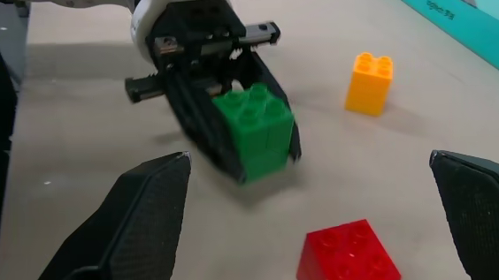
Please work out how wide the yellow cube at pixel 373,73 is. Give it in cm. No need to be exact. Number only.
3
